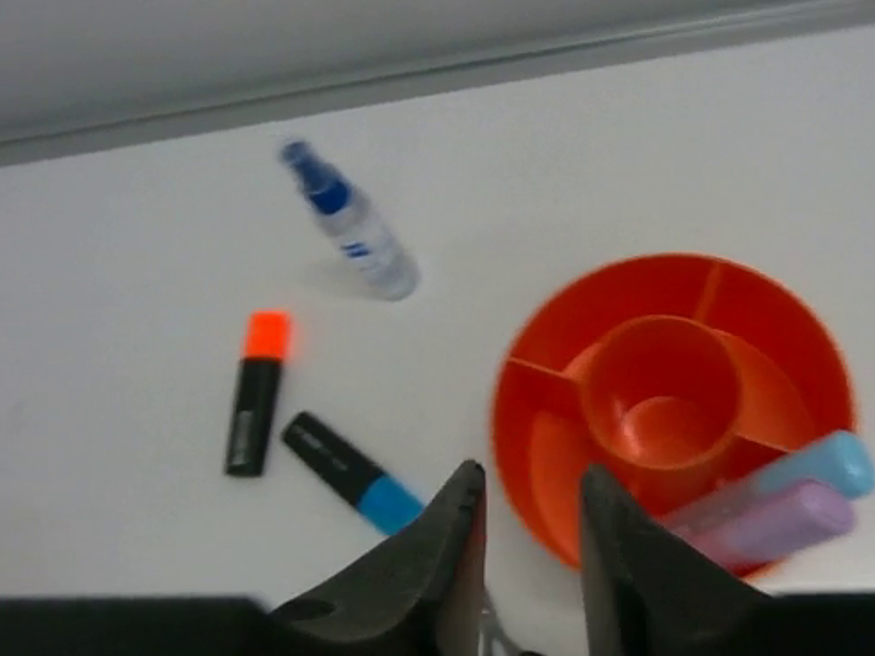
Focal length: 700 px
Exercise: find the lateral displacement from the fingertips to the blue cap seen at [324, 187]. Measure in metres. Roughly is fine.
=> left by 0.10
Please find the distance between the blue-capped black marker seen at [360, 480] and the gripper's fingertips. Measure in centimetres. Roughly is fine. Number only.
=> 26
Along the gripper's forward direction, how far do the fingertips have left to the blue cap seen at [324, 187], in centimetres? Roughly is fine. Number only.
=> 22
